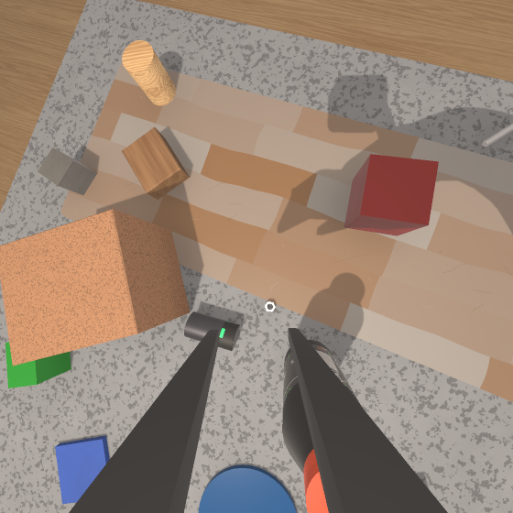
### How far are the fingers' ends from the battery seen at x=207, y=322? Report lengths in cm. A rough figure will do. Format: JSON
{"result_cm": 12}

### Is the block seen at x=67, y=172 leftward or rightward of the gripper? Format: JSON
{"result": "left"}

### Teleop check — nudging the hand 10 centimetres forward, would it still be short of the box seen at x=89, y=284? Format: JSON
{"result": false}

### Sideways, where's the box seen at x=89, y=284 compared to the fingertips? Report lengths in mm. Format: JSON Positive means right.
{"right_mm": -120}

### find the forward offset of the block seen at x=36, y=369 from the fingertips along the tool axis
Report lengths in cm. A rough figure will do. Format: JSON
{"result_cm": 9}

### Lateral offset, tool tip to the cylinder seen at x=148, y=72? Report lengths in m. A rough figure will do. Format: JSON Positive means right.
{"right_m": -0.10}

